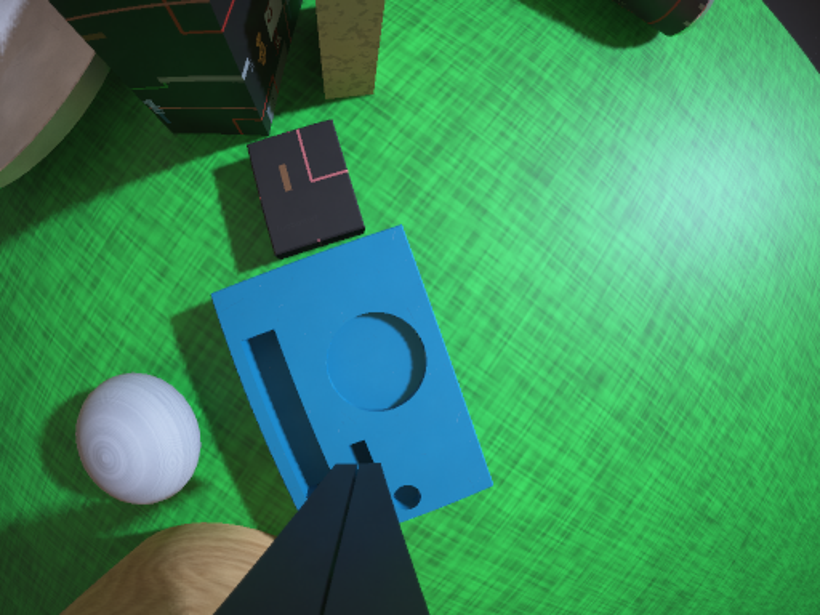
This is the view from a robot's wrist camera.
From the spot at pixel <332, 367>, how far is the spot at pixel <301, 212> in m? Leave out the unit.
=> 0.07
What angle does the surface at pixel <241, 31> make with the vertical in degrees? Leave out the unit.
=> 0
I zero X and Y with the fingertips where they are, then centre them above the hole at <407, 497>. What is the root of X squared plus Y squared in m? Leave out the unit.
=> 0.04
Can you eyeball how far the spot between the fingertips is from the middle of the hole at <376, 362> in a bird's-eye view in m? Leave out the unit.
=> 0.03
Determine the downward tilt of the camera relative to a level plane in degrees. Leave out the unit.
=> 83
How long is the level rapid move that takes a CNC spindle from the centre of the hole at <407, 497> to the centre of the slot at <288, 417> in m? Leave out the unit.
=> 0.06
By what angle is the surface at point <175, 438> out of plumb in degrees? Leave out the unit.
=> 26
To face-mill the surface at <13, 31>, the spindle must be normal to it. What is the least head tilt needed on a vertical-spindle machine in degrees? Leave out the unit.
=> 32
